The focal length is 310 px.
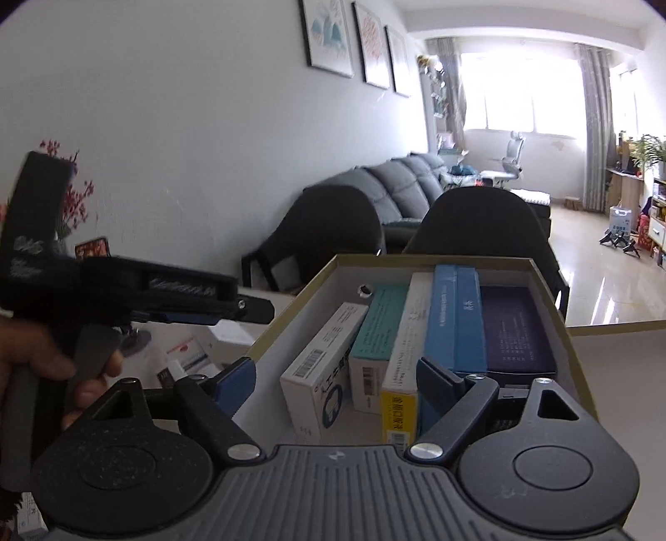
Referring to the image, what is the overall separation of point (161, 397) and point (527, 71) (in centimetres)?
480.9

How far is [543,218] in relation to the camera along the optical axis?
93.28 inches

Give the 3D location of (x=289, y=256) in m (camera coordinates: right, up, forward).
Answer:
(-0.193, 0.132, 1.272)

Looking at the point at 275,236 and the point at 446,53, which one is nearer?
the point at 275,236

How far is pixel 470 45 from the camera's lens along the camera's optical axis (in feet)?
9.842

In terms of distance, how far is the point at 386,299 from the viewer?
1.135 feet

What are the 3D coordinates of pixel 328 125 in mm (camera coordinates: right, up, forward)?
(-43, 889, 1542)

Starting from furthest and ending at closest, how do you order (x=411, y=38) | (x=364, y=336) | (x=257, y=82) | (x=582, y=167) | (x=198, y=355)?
(x=582, y=167), (x=411, y=38), (x=257, y=82), (x=198, y=355), (x=364, y=336)

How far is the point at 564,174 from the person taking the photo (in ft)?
10.563

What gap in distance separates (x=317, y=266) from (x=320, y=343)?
1.053 m

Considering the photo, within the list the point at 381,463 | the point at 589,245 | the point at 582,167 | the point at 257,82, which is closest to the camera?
the point at 381,463

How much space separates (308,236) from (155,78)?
838 mm

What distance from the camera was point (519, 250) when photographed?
823 millimetres

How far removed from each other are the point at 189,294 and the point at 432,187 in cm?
257.7

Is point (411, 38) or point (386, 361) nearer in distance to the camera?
point (386, 361)

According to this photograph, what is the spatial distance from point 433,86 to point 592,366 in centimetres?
399.5

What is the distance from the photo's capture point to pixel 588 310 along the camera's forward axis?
1488 millimetres

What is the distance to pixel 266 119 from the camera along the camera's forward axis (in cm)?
114.2

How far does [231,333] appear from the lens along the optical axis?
39.2 centimetres

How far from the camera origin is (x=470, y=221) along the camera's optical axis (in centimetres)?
88.8

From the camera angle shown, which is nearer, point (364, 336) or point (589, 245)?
point (364, 336)

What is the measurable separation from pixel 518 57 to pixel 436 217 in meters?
4.047

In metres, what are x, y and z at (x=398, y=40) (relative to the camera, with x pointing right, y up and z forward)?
(0.618, 2.460, 2.318)
